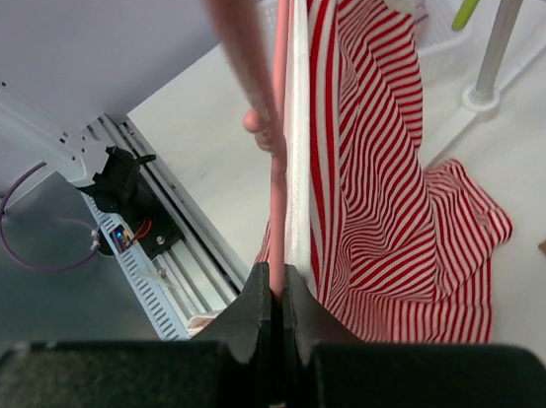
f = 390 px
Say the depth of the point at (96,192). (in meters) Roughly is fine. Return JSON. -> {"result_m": 0.58}
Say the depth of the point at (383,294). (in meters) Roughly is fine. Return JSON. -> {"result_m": 0.48}
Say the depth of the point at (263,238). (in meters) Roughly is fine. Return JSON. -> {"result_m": 0.58}
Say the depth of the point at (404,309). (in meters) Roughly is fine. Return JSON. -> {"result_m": 0.48}
